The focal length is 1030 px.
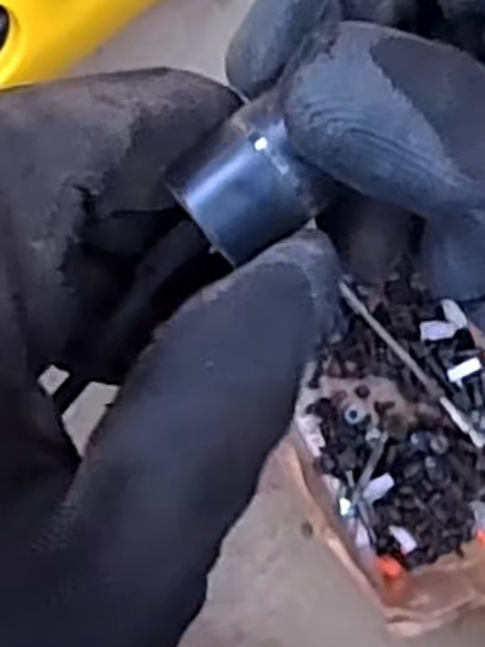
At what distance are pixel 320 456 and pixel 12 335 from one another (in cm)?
50.8

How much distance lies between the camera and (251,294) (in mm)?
170

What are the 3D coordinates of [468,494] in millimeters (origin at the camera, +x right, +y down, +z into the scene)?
(136, 103, 631)

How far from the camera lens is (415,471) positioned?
634mm

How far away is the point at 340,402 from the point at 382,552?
0.094 metres

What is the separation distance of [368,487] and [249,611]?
0.110 metres

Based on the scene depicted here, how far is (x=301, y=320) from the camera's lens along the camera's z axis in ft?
0.560

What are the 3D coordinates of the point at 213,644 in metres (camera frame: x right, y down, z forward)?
(-0.018, 0.199, 0.653)

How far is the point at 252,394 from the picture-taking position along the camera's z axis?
0.168 metres

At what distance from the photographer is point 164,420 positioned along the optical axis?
0.534 feet

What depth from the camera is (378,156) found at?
15.7 cm

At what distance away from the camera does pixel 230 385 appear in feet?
0.542

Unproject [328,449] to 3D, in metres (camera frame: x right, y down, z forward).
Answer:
(0.053, 0.078, 0.646)

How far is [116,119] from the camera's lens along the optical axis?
0.164 m

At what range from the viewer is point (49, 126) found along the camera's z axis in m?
0.157
